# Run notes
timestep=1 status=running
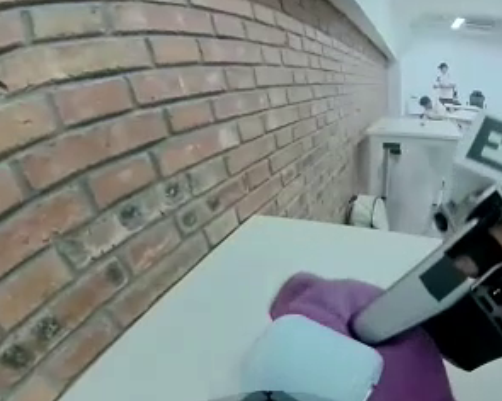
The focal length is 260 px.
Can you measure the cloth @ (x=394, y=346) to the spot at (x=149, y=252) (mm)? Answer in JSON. {"value_mm": 380}
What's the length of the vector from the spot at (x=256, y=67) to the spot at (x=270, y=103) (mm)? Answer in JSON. {"value_mm": 105}
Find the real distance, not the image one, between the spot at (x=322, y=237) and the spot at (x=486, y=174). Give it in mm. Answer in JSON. {"value_mm": 408}
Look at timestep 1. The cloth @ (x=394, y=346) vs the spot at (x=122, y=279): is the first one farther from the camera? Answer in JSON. {"value": false}
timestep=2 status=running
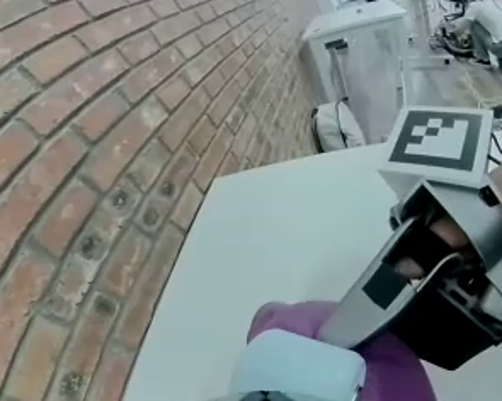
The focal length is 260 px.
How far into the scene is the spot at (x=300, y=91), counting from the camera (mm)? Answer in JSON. {"value_mm": 1514}
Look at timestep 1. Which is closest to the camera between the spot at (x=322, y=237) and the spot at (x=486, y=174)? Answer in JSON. {"value": "spot at (x=486, y=174)"}
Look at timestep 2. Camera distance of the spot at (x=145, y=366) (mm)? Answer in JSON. {"value_mm": 334}
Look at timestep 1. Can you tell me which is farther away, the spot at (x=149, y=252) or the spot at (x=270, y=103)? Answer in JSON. {"value": "spot at (x=270, y=103)"}
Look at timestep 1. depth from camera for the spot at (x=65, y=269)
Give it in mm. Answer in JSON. {"value_mm": 292}
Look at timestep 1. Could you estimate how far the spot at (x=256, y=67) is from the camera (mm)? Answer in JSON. {"value_mm": 666}
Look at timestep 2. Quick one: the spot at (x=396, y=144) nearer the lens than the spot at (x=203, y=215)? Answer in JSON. {"value": true}
